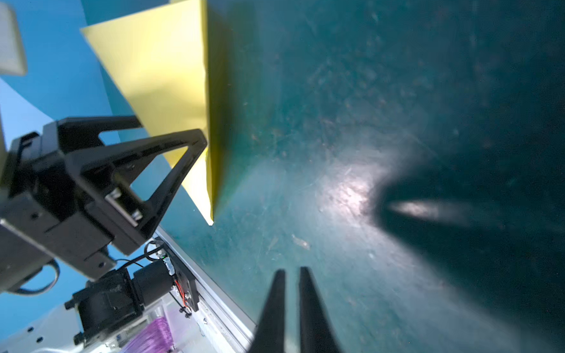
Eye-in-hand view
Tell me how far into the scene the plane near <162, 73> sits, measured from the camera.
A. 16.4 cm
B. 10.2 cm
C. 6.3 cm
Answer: A.
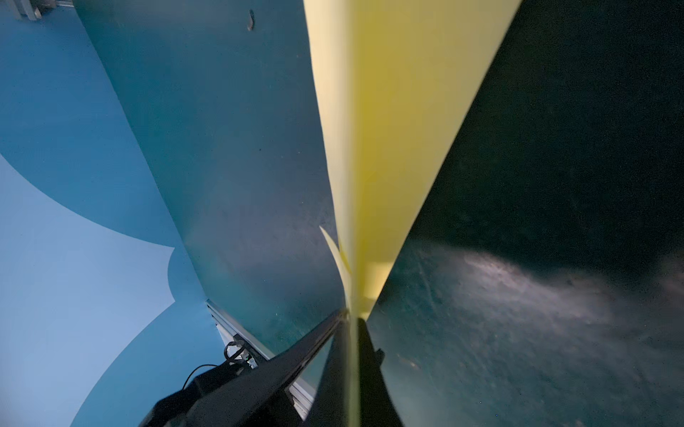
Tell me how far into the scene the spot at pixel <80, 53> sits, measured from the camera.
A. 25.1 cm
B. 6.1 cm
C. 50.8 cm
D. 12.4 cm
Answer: C.
